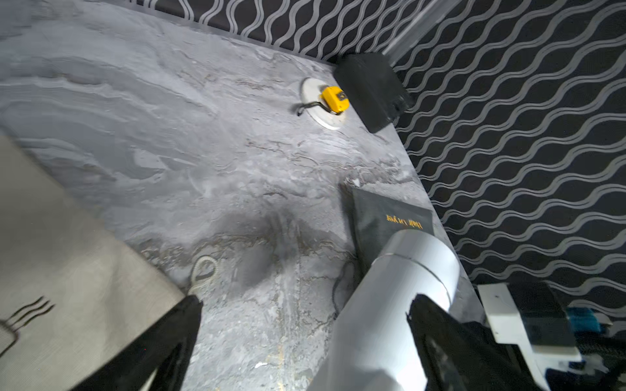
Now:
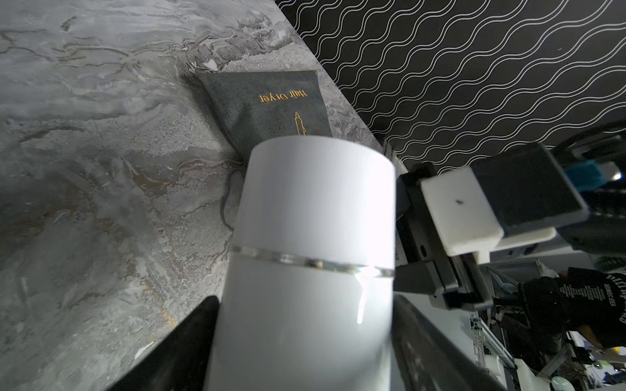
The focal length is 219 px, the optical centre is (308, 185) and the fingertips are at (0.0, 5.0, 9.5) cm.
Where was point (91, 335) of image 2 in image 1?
[244, 329]
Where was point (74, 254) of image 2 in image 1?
[257, 268]
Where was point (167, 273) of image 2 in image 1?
[291, 314]
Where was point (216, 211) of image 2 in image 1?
[330, 286]
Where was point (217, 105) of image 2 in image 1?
[357, 211]
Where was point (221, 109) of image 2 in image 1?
[358, 215]
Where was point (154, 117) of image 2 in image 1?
[318, 204]
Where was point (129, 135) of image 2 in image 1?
[303, 209]
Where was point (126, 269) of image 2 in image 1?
[274, 295]
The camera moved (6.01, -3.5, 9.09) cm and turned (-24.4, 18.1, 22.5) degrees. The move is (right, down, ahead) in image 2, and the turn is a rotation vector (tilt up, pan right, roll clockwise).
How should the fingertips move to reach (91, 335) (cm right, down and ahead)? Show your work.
Same point in image 1: (244, 329)
Lens distortion: small
With the camera's turn undone = (244, 329) rotated by (24.4, -18.1, -22.5) degrees = (222, 253)
Shift in x = 222 - 91 = 131 px
Pixels from centre = 222 - 308 = -86 px
Depth = (focal length * move right - pixels from centre * move ahead) / shift = (219 * 6.01 - (-86) * 9.09) / 131 = (1316.19 - (-781.74)) / 131 = 2097.93 / 131 = 16.0 cm
Right of the camera: about -15.8 cm
Down from the camera: about 10.3 cm
Offset = (right, down, depth) - fingertips = (-15.8, 10.3, 16.0) - (0.0, 5.0, 9.5) = (-15.8, 5.3, 6.5) cm
Between the fingers? no
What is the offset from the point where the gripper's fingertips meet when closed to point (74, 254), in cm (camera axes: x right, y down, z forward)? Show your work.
Same point in image 1: (257, 268)
Lens distortion: small
With the camera's turn undone = (257, 268) rotated by (24.4, -18.1, -22.5) degrees = (205, 203)
Shift in x = 205 - 74 = 131 px
Pixels from centre = 205 - 308 = -103 px
Depth = (focal length * move right - pixels from centre * move ahead) / shift = (219 * 6.01 - (-103) * 9.09) / 131 = (1316.19 - (-936.27)) / 131 = 2252.46 / 131 = 17.2 cm
Right of the camera: about -18.4 cm
Down from the camera: about 5.2 cm
Offset = (right, down, depth) - fingertips = (-18.4, 5.2, 17.2) - (0.0, 5.0, 9.5) = (-18.4, 0.2, 7.7) cm
Between the fingers? no
